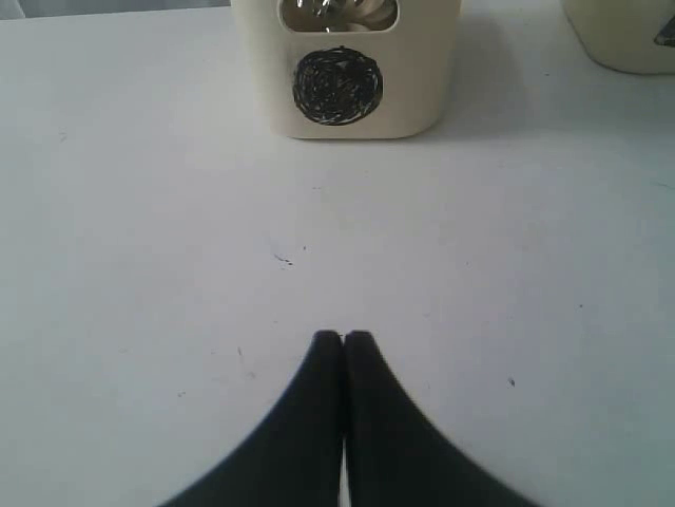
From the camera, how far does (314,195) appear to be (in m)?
0.379

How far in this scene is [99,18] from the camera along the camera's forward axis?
0.653m

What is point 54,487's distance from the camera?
0.234 metres

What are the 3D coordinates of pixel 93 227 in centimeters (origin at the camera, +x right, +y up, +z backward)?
(-17.0, 0.2, -36.7)

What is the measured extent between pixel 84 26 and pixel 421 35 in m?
0.474

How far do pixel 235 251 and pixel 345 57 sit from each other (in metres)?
0.155

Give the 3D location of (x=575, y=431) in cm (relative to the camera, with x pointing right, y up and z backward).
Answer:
(11.0, -9.2, -24.0)

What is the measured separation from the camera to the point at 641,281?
1.000ft

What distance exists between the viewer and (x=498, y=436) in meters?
0.240

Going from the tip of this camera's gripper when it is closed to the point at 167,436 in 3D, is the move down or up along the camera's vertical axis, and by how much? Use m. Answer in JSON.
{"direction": "down", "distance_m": 0.066}

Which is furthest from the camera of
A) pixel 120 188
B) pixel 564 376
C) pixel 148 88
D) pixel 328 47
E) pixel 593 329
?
pixel 148 88

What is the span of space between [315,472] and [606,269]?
297mm

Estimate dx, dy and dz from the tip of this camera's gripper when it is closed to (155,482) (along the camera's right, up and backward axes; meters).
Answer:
(-0.082, -0.080, -0.114)

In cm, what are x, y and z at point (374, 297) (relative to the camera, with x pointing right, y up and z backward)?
(2.3, -3.9, -30.5)

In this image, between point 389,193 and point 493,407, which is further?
point 389,193

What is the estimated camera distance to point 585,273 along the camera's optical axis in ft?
1.022

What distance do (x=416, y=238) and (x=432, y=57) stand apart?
5.23 inches

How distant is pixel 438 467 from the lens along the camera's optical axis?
0.067 meters

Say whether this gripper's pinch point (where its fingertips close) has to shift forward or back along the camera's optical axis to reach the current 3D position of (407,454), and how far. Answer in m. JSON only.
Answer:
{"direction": "back", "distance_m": 0.049}

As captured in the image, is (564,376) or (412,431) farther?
(564,376)

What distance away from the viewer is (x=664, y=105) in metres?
0.441

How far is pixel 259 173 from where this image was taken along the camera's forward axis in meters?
0.404

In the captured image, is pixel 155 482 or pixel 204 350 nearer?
pixel 155 482

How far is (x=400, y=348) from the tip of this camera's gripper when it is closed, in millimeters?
165

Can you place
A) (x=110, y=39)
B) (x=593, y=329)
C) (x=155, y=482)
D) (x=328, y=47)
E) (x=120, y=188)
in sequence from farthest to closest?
(x=110, y=39) > (x=120, y=188) > (x=328, y=47) > (x=593, y=329) > (x=155, y=482)

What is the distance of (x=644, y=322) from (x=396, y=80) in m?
0.221

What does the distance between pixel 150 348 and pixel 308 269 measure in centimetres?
10.1
